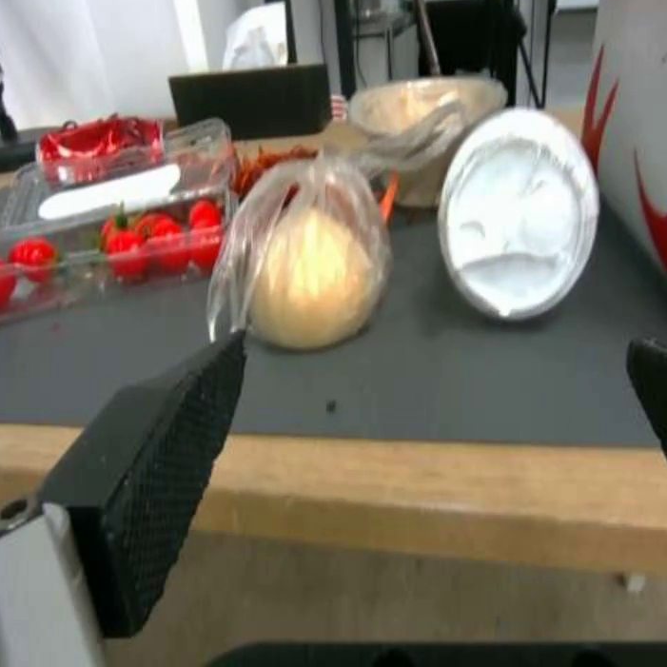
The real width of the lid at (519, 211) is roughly 8.4 cm.
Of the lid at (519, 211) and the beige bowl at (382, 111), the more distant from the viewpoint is the beige bowl.
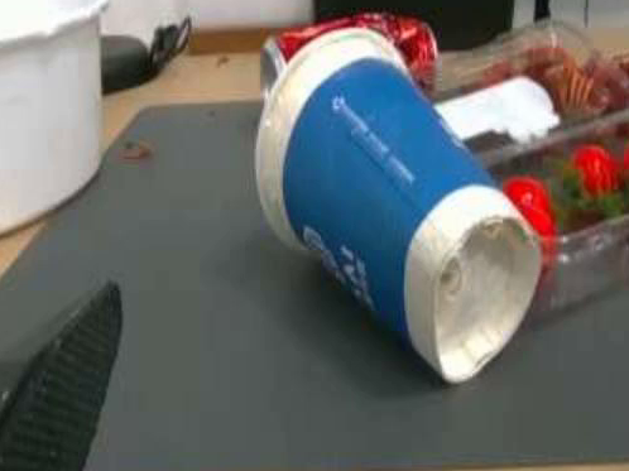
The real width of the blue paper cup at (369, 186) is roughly 6.9 cm.
